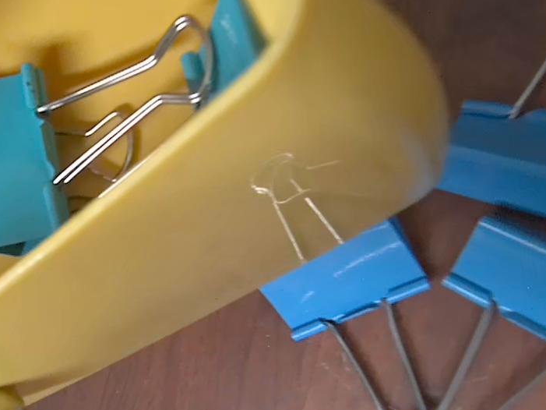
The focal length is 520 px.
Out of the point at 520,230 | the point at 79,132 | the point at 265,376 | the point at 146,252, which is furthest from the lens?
the point at 265,376

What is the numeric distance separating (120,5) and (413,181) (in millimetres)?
93

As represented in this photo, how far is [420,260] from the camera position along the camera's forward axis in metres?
0.22

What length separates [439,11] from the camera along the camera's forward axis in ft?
0.75

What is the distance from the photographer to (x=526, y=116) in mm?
209

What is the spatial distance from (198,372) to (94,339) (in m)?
0.15

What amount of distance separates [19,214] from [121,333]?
0.05 meters

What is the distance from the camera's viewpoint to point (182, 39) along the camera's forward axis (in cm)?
14.2

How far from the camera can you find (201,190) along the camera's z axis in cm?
6.5

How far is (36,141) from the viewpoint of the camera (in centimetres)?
14.4

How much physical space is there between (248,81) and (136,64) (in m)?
0.10

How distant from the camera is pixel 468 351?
8.14 inches

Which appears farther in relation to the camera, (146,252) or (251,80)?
(146,252)

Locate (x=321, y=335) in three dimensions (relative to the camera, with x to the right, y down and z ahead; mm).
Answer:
(18, 49, 228)

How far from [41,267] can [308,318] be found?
16.7 cm

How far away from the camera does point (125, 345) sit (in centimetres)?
11.8

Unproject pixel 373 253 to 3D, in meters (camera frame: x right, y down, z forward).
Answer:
(0.032, 0.017, 0.208)

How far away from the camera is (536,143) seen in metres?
0.20

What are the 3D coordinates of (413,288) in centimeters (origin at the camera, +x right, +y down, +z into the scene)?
(4.5, 2.8, 21.0)

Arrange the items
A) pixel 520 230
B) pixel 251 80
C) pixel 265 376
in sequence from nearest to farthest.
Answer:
1. pixel 251 80
2. pixel 520 230
3. pixel 265 376

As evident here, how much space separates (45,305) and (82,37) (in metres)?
0.10

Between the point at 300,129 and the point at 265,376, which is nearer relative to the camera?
the point at 300,129

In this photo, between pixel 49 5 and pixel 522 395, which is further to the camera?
pixel 522 395
